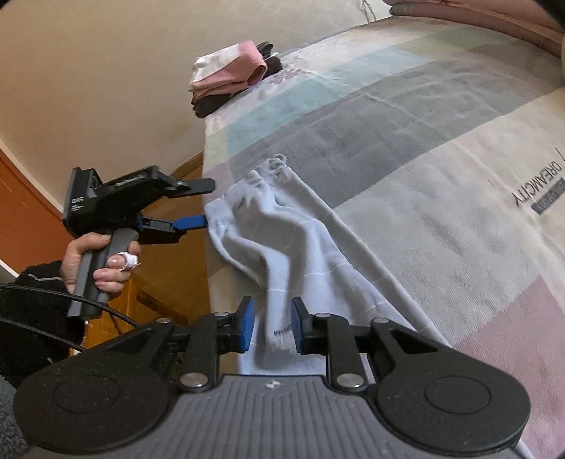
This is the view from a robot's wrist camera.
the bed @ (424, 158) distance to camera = 0.248m.
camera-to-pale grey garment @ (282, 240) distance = 0.249m.
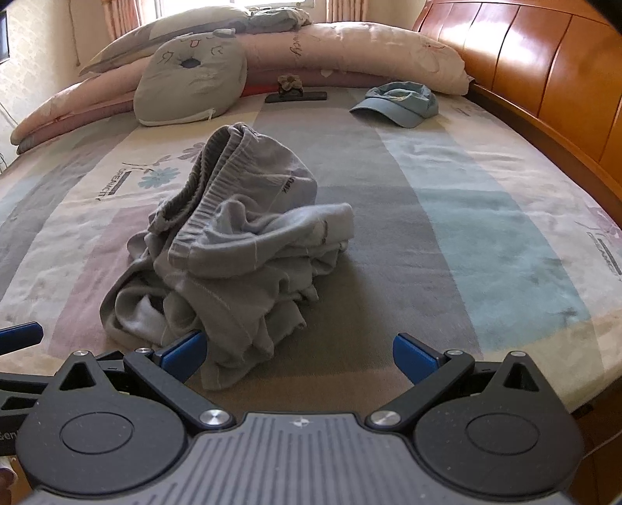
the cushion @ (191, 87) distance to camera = 0.565m.
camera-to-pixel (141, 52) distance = 0.685m.
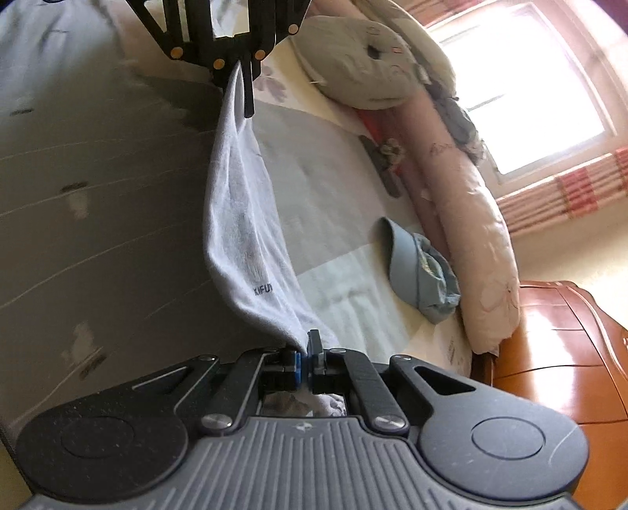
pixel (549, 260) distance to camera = 1.689m.
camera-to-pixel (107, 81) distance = 0.177m.
